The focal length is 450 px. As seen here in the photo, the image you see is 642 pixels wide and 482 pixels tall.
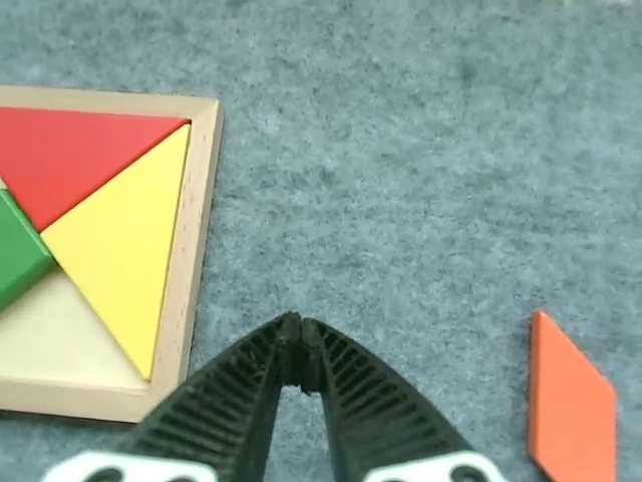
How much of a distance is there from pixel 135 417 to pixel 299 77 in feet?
0.459

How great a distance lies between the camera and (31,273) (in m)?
0.164

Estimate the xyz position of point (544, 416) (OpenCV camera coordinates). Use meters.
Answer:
(0.069, 0.057, 0.148)

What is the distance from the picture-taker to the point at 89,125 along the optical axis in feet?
0.570

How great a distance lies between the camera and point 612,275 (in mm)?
165

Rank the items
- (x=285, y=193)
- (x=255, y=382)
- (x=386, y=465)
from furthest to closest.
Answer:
1. (x=285, y=193)
2. (x=255, y=382)
3. (x=386, y=465)

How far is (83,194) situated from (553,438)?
183 millimetres

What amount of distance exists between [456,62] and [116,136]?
13.6 centimetres

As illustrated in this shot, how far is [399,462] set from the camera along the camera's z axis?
0.252 feet

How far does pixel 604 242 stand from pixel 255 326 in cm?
13.2

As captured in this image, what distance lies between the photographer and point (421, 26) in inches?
7.36

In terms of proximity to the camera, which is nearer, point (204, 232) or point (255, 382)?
point (255, 382)

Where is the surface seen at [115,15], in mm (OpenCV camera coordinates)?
(-92, -96, 192)

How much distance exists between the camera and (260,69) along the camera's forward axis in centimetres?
18.6

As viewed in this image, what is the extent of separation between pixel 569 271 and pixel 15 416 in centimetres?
20.8

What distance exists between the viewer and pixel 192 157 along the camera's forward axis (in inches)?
6.71

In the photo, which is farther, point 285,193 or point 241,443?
point 285,193

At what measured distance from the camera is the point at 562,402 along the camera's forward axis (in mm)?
149

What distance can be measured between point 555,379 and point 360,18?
0.156 metres

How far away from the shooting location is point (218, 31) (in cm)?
19.0

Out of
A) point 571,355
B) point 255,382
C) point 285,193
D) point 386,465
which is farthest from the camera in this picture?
point 285,193

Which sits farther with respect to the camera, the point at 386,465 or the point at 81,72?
the point at 81,72

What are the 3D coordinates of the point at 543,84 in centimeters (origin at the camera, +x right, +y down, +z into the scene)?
(8.3, -6.2, 18.0)
